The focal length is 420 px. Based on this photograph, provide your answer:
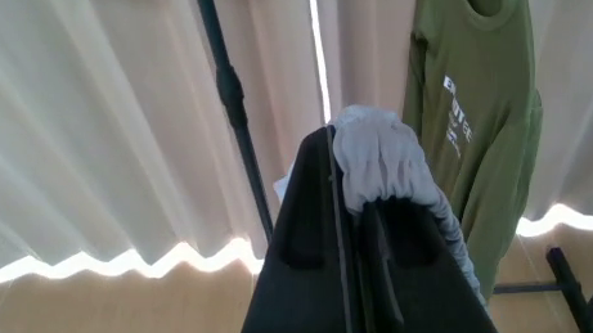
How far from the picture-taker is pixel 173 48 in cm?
72.7

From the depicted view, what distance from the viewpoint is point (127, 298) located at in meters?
1.281

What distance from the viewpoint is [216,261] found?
4.329 ft

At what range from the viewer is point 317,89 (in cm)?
79.4

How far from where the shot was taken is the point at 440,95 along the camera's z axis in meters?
0.598

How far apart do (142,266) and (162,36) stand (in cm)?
85.8

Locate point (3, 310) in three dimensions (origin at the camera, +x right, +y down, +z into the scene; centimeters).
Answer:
(-90.2, 44.4, 131.6)

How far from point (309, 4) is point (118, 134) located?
0.484 m

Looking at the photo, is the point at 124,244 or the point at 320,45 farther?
the point at 124,244

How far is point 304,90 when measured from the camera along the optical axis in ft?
2.612

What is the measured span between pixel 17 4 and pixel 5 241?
0.785 m

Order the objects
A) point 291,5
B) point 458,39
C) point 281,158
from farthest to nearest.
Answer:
1. point 281,158
2. point 291,5
3. point 458,39

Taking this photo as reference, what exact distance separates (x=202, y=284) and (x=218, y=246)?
0.156 m

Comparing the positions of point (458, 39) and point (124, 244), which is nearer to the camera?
point (458, 39)

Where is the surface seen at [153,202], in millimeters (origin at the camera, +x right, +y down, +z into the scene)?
(-353, 88, 1055)

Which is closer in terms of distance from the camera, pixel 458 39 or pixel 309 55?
pixel 458 39

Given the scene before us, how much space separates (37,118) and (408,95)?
0.743m

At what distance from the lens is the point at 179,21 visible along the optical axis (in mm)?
694

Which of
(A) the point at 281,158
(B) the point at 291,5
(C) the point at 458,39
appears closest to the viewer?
(C) the point at 458,39

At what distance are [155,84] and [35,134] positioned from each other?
0.306 metres

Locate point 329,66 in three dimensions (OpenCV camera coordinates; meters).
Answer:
(0.063, -0.186, 0.764)

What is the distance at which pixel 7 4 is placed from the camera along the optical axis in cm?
67.5

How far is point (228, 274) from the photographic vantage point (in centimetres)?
128.4
